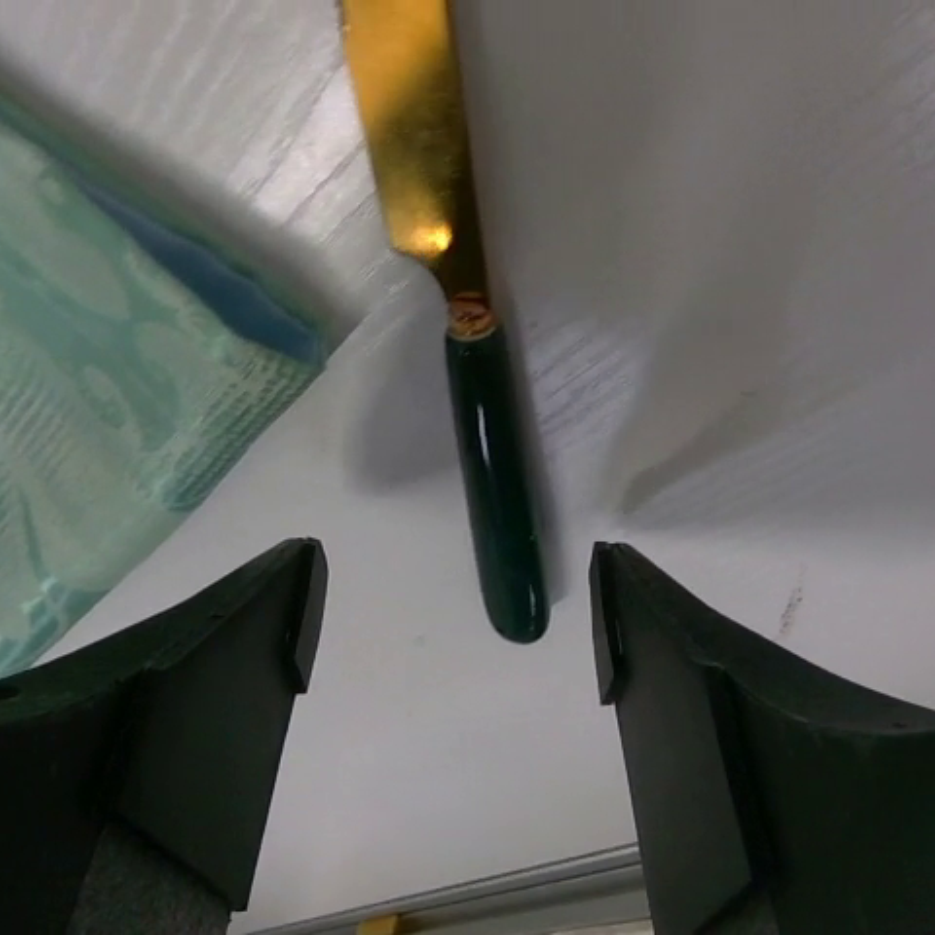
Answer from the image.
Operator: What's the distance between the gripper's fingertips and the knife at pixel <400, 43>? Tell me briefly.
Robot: That's about 3.5 in.
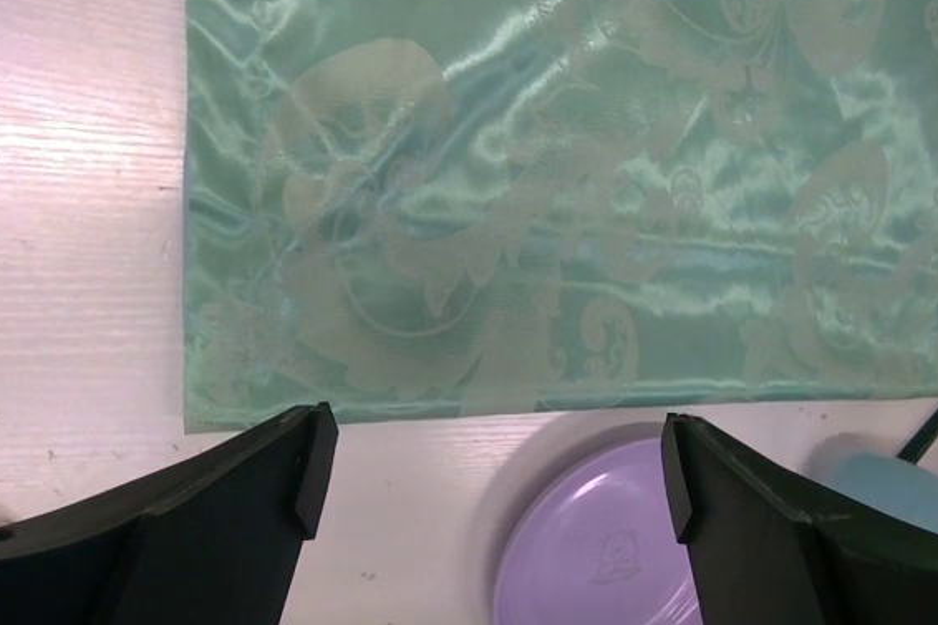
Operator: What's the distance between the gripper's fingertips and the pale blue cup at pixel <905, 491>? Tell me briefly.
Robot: That's about 17.5 in.
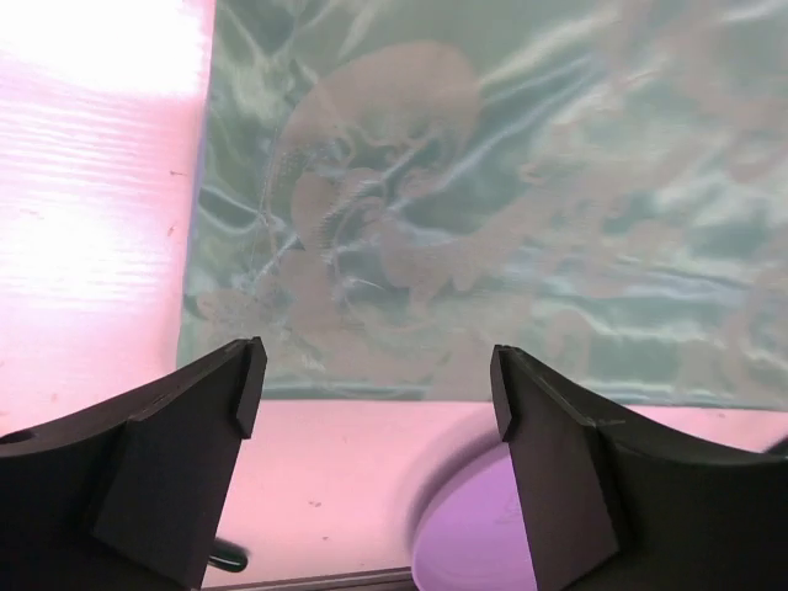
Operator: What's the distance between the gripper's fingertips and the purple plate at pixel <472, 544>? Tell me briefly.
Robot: That's about 12.5 in.
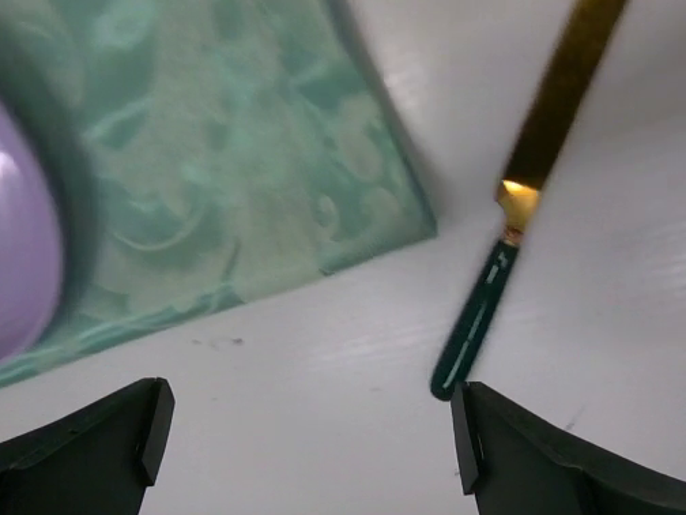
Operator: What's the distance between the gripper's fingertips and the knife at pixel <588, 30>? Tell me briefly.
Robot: That's about 5.8 in.
